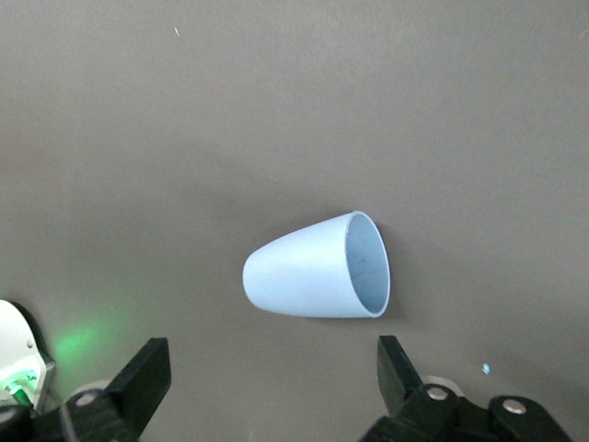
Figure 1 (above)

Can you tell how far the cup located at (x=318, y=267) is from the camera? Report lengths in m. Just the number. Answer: 0.240
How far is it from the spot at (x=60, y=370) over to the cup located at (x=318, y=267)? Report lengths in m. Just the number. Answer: 0.524
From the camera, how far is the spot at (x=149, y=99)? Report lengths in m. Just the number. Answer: 0.378
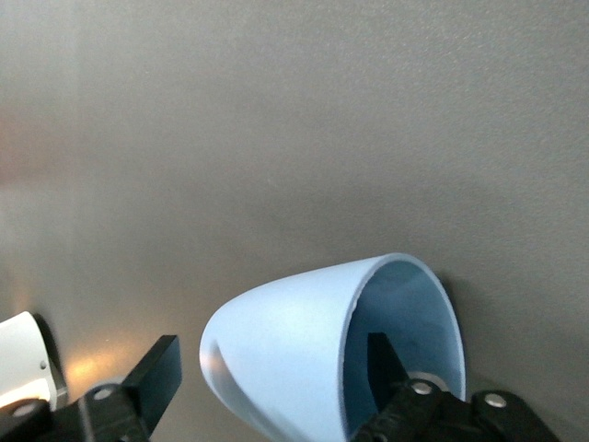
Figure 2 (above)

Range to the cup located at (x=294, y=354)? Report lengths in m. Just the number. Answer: 0.109
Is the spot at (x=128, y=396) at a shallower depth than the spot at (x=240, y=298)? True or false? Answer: True
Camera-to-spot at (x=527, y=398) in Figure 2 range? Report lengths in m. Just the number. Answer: 0.132
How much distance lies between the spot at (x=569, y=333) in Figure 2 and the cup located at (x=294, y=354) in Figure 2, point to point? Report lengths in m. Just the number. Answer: 0.096
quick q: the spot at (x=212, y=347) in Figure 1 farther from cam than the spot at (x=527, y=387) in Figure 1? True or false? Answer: True
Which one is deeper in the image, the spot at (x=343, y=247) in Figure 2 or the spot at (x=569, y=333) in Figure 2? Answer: spot at (x=343, y=247) in Figure 2
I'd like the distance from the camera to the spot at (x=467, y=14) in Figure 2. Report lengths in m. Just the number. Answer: 0.132
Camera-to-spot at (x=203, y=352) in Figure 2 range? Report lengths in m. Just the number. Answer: 0.162
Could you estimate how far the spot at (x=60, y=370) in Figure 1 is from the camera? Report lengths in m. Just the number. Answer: 0.544
